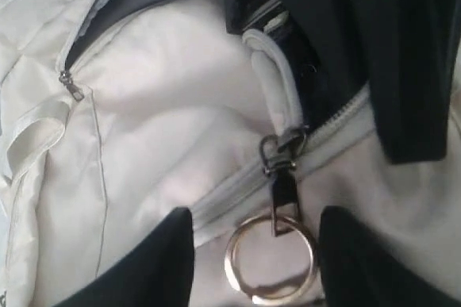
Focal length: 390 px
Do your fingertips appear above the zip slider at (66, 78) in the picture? No.
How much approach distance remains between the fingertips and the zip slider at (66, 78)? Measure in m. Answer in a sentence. In the pointing direction, the distance still to close between the jaws and the zip slider at (66, 78) is 0.28 metres.
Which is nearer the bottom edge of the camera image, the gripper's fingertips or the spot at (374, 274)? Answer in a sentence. The spot at (374, 274) is closer to the bottom edge than the gripper's fingertips.
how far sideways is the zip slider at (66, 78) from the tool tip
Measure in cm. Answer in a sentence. Measured left/right from the fingertips, the zip slider at (66, 78) sits 18 centimetres to the left.
